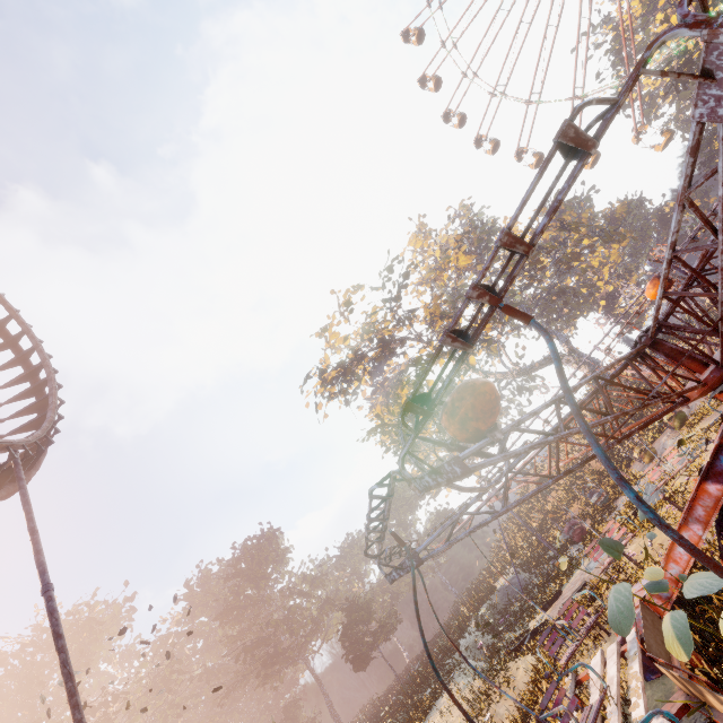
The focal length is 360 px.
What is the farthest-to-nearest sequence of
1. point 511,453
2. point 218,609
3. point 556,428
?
point 218,609, point 556,428, point 511,453

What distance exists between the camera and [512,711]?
10.5 metres

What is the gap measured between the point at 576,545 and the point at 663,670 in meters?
21.9

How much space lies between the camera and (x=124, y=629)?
1309cm

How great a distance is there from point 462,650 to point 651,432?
60.9ft

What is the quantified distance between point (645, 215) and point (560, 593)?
222 feet

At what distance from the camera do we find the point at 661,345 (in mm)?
5211

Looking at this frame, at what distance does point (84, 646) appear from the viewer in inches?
1866

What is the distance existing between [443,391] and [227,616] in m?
63.1

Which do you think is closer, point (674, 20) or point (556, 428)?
point (556, 428)

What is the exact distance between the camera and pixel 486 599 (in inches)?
1038

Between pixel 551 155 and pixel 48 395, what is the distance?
1707 centimetres

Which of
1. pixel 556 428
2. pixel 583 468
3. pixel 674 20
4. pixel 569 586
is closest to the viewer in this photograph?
pixel 556 428

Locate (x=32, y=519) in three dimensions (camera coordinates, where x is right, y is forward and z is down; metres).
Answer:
(-7.40, 8.12, 3.54)

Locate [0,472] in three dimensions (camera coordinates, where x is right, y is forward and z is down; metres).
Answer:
(-8.80, 8.81, 2.71)

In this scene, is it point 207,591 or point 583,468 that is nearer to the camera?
point 583,468

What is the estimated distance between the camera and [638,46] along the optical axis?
5928cm

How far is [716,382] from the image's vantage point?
15.1 ft

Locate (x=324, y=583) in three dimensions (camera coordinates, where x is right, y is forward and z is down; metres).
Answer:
(-5.24, 51.59, 31.68)

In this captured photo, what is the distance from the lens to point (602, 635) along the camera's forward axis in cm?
901

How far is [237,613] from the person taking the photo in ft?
164

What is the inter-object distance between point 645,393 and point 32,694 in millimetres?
65346

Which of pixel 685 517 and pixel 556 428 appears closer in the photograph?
pixel 556 428
